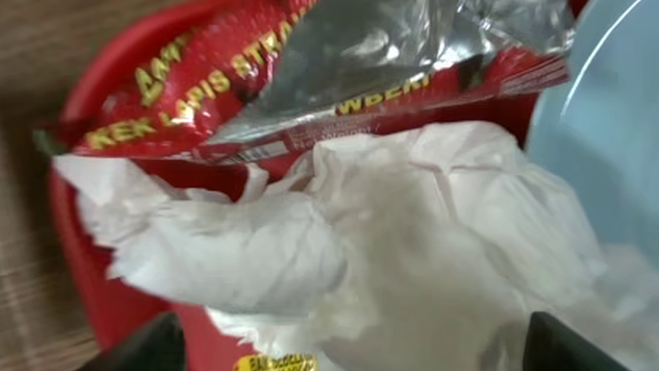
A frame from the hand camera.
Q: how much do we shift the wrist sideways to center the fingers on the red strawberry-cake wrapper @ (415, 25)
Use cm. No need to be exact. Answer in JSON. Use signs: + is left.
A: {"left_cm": -1}
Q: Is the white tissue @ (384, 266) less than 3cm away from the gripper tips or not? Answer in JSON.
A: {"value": true}
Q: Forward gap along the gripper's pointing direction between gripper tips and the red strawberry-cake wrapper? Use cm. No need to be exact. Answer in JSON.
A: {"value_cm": 2}
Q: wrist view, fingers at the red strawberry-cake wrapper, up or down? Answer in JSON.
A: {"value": "up"}
